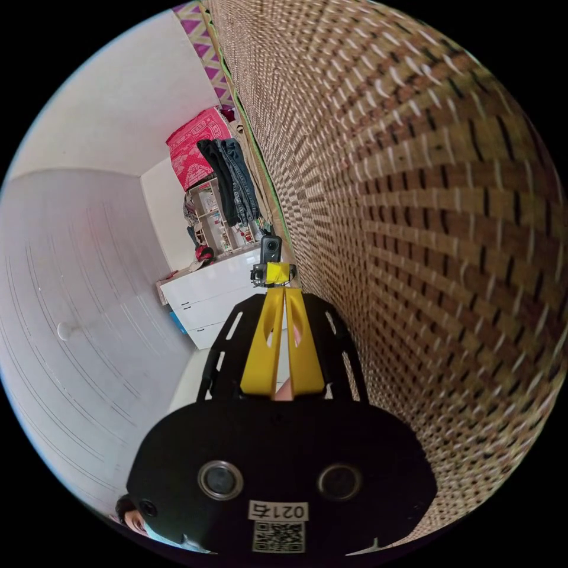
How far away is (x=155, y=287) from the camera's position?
245.4cm

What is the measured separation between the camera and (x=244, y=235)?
8.802ft

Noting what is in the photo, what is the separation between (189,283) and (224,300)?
0.63 meters

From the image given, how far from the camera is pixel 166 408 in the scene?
1766mm

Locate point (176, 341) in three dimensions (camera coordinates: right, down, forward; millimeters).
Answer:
(-2006, 917, 2569)

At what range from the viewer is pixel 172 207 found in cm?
250.0

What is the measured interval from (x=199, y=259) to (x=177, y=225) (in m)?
0.96

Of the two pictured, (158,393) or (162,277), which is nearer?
(158,393)

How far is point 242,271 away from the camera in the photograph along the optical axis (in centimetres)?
241.1

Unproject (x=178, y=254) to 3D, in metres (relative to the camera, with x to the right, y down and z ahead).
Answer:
(-2.158, -0.710, 2.887)

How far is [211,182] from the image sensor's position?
7.067 ft

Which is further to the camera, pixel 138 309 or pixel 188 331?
pixel 188 331

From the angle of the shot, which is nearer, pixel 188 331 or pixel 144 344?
pixel 144 344

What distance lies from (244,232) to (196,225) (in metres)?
0.84

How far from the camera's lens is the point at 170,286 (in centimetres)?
236.5

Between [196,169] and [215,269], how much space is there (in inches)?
60.29

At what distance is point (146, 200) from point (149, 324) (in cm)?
243.8

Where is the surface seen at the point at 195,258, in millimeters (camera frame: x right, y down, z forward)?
(-1598, -563, 2649)

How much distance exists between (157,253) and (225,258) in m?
1.61

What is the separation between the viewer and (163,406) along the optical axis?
5.666 ft

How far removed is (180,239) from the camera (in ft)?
9.09
